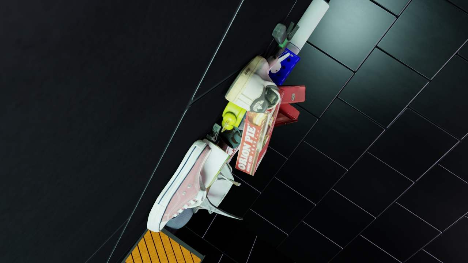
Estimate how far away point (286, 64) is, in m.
1.11
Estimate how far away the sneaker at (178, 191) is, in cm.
75.9
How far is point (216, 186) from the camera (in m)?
1.17
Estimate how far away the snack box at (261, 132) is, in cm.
90.0
